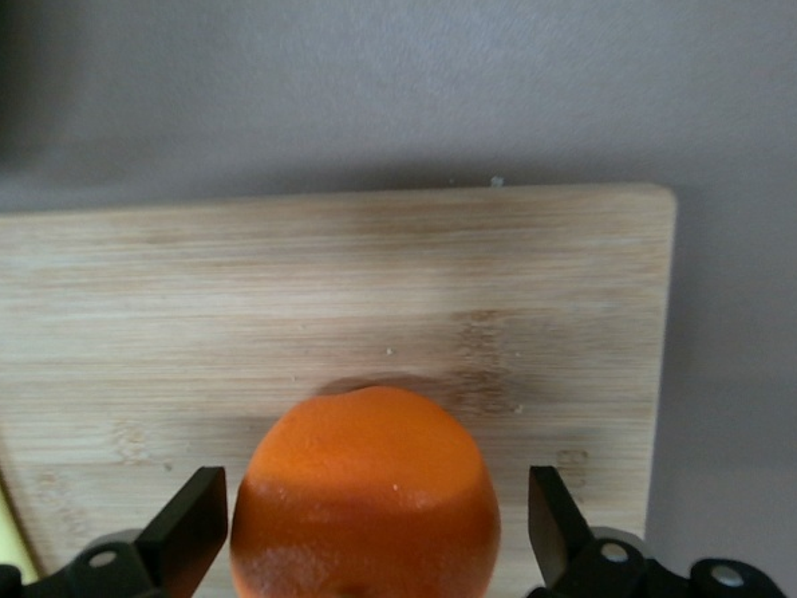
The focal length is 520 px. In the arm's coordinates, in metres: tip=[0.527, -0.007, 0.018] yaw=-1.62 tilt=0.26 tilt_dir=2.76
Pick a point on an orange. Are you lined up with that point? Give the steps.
Orange: at (365, 498)
Going straight down, the gripper lands at: (388, 432)
Gap right in the image ≈ 0.003 m
Gap up in the image ≈ 0.024 m, after correcting for the viewing angle (in raw pixels, the point is below the landing spot)
Image right, in the arm's axes = (cos(yaw), sin(yaw)) = (cos(-1.62), sin(-1.62)) = (-0.049, -0.999)
Image up, in the arm's axes = (-sin(yaw), cos(yaw)) = (0.999, -0.049)
Move = gap right × image right + gap up × image up = 0.003 × (-0.049, -0.999) + 0.024 × (0.999, -0.049) = (0.024, -0.004) m
Goal = tip + move = (0.527, -0.007) + (0.024, -0.004) = (0.551, -0.011) m
Length of the move = √(0.024² + (-0.004)²) = 0.024 m
Lined up (within 0.02 m)? 0.024 ≥ 0.02, so no
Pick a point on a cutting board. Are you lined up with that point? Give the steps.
Cutting board: at (328, 291)
Going straight down, the gripper lands at: (388, 432)
Gap right in the image ≈ -0.015 m
Gap up in the image ≈ 0.057 m
Image right, in the arm's axes = (cos(yaw), sin(yaw)) = (cos(-1.62), sin(-1.62)) = (-0.049, -0.999)
Image up, in the arm's axes = (-sin(yaw), cos(yaw)) = (0.999, -0.049)
Move = gap right × image right + gap up × image up = -0.015 × (-0.049, -0.999) + 0.057 × (0.999, -0.049) = (0.058, 0.012) m
Goal = tip + move = (0.527, -0.007) + (0.058, 0.012) = (0.585, 0.005) m
Length of the move = √(0.058² + 0.012²) = 0.059 m
Lined up (within 0.02 m)? 0.059 ≥ 0.02, so no
